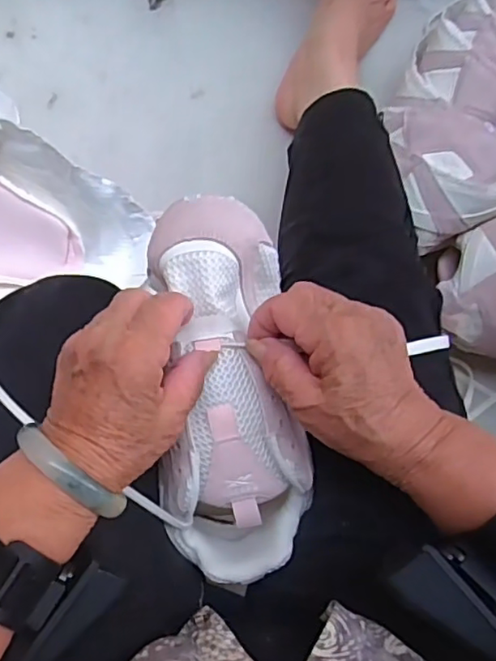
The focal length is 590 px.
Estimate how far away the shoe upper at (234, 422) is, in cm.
37.4
